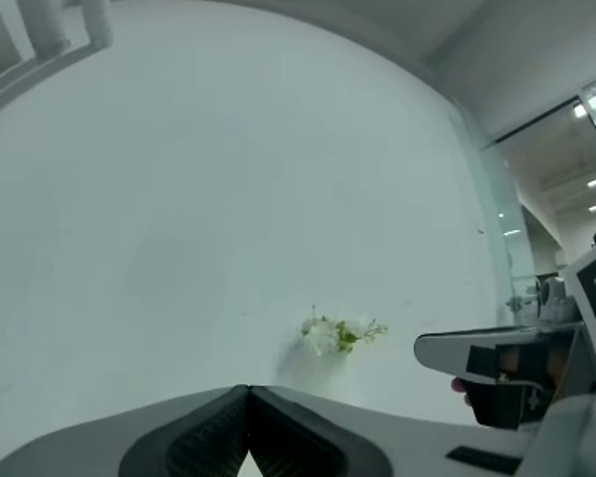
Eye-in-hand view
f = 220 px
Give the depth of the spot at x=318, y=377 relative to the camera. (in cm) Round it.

42 centimeters.

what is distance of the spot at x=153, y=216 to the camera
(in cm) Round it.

45 centimeters.

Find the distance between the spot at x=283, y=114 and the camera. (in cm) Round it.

72 centimeters.

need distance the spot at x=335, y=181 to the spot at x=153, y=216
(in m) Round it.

0.53 meters.

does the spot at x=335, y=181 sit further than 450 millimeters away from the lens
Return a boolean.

True

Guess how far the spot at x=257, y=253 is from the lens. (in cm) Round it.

54 centimeters.

